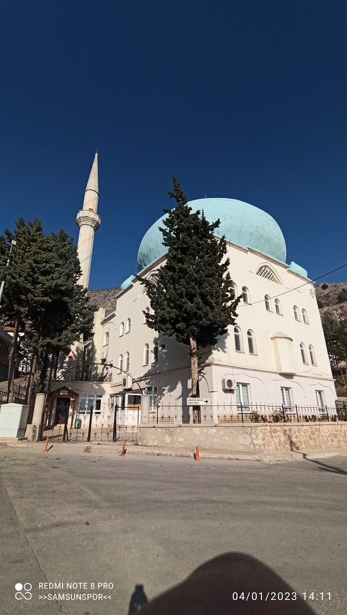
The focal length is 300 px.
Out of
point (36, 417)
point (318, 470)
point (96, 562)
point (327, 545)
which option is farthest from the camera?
point (36, 417)

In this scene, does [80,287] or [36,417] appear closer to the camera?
[36,417]

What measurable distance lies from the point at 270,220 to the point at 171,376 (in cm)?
1549

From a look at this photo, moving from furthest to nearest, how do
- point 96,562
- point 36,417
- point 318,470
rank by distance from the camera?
point 36,417 > point 318,470 > point 96,562

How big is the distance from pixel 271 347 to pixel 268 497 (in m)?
15.9

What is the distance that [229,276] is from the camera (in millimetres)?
14938

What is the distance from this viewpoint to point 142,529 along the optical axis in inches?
155

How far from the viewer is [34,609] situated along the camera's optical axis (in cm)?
241

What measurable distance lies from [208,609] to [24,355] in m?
22.2

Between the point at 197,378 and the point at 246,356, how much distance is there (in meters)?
5.57

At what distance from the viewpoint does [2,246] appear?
16.4 meters

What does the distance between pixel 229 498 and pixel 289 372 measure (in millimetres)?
15968

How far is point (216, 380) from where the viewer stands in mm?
16562

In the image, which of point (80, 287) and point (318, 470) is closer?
point (318, 470)

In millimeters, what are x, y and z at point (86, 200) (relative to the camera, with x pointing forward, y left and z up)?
(40250, 11555, 14220)

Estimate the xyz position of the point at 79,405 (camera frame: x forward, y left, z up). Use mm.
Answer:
(25156, 7831, -8183)

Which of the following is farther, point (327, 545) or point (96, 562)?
point (327, 545)

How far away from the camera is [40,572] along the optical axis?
2920mm

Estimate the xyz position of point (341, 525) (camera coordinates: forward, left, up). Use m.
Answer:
(4.51, -2.51, -3.25)

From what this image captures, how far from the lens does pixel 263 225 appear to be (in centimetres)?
2402

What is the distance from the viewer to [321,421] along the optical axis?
16.3 meters

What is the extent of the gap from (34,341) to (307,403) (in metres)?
19.1

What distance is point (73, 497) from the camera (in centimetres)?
529
